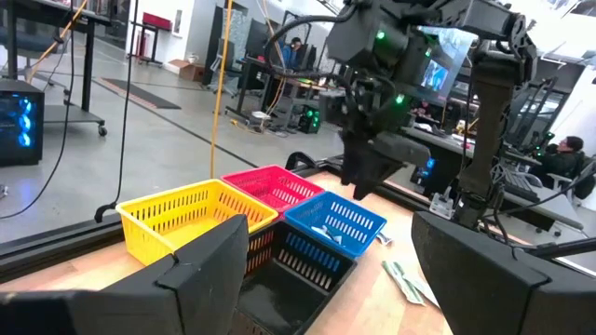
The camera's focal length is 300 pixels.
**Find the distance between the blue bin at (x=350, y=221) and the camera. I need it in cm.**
49.9

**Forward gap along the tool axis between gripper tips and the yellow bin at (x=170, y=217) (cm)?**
22.5

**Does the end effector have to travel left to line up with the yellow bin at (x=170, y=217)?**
yes

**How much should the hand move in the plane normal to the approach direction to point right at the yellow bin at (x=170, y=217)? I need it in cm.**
16.7 left, 12.1 down

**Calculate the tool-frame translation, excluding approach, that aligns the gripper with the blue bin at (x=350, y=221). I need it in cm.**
7.1 right, 19.4 down

